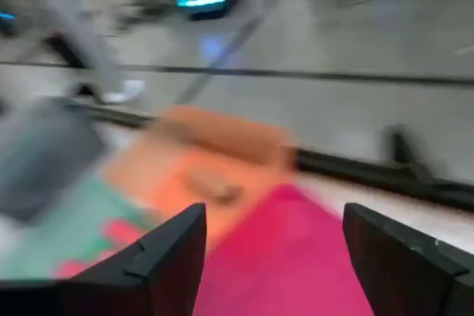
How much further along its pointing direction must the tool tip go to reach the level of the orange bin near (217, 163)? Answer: Approximately 26.9 centimetres.
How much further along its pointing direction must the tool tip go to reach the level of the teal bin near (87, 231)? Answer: Approximately 24.0 centimetres.
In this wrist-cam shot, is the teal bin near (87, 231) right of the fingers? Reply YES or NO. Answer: NO.
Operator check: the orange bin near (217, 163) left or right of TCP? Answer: Left.
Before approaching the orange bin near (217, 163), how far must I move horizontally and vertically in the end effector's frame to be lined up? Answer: Left 4.3 centimetres, down 7.5 centimetres.
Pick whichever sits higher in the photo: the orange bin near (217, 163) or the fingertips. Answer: The orange bin near (217, 163).
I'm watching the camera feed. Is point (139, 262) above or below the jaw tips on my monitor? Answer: Below.
